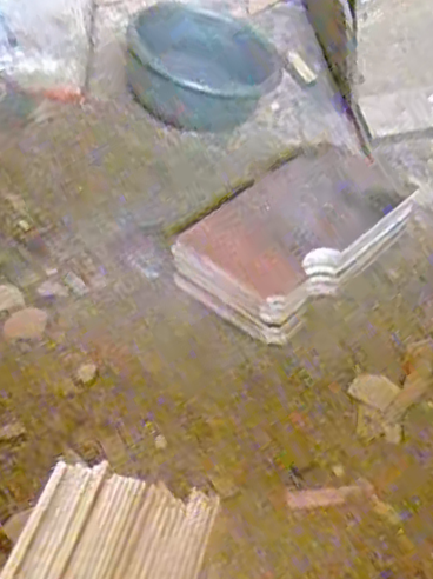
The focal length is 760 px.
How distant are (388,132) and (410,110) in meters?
0.039

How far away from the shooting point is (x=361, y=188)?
916 mm

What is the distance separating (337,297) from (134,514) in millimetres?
368

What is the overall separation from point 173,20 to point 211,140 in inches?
6.97

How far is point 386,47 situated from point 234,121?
0.658 feet

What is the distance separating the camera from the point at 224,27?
1.010 meters

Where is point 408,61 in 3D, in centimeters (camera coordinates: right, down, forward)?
(23.2, -27.5, 92.4)

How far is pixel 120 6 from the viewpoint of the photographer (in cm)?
107.3

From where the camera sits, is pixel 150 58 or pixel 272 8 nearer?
pixel 150 58

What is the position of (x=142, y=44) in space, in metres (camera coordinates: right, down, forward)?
(-0.096, -0.319, 0.983)

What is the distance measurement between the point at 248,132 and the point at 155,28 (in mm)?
190

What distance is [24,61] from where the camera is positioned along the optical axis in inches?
37.75

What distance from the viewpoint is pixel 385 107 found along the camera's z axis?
929 millimetres

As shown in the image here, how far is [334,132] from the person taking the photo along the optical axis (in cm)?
92.7

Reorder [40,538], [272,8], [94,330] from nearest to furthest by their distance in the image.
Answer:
[40,538] → [94,330] → [272,8]

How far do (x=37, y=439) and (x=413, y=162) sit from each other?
0.544m

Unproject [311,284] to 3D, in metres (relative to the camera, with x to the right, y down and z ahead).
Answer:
(0.092, -0.005, 0.739)

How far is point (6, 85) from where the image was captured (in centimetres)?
94.1

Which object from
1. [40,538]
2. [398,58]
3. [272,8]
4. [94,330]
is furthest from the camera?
[272,8]

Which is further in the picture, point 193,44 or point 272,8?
point 272,8

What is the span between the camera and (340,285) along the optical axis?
0.755 metres

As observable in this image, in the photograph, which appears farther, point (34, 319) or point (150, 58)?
point (150, 58)

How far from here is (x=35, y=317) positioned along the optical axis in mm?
746
